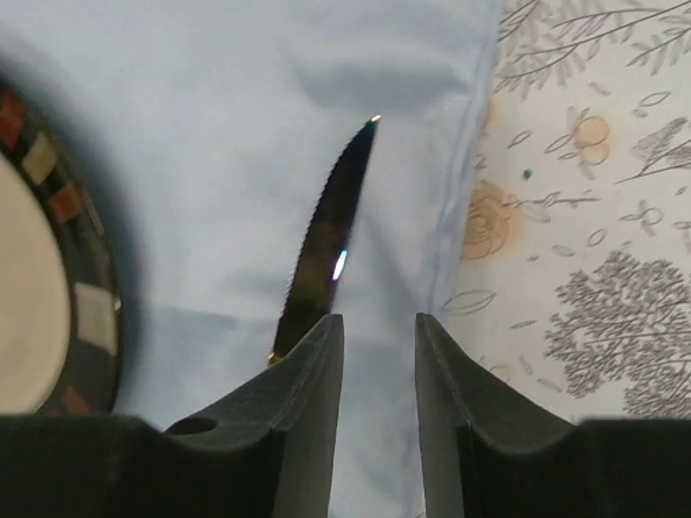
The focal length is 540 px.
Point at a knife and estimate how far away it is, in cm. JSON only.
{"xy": [320, 265], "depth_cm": 21.0}
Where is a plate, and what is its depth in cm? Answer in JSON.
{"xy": [33, 295], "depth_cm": 22.9}
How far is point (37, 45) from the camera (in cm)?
21.4
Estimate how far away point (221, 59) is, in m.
0.202
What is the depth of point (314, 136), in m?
0.202
